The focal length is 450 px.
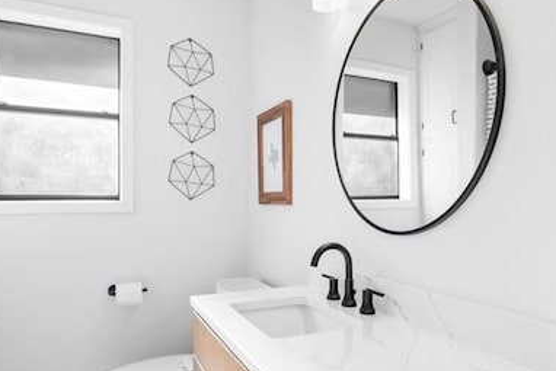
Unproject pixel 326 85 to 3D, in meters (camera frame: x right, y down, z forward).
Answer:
(0.20, -0.41, 1.86)

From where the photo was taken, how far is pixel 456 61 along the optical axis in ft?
3.94

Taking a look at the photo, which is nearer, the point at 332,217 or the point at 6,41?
the point at 332,217

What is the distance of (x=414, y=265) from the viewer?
52.9 inches

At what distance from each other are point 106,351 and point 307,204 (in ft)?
4.48

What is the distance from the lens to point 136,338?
2460 millimetres

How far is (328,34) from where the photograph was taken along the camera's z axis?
185cm

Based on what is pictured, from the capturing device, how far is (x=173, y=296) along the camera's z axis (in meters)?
2.54

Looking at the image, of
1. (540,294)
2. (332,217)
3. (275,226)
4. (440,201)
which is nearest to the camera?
(540,294)

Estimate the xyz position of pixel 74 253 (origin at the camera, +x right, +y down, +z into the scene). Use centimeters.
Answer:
(-104, 36, 238)

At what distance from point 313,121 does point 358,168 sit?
0.45 metres

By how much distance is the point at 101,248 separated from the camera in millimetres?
2426

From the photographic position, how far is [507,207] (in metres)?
1.04

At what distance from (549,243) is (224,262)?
1974mm

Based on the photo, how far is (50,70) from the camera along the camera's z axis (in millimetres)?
2514

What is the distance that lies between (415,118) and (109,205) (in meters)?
1.72

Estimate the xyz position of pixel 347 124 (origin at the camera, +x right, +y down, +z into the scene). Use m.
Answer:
(0.26, -0.22, 1.68)

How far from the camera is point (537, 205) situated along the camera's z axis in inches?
38.0

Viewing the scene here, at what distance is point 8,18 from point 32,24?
0.11m

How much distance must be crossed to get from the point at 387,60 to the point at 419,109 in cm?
24

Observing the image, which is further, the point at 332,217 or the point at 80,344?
the point at 80,344

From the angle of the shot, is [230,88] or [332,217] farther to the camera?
[230,88]

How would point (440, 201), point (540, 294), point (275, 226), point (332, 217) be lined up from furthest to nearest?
point (275, 226)
point (332, 217)
point (440, 201)
point (540, 294)
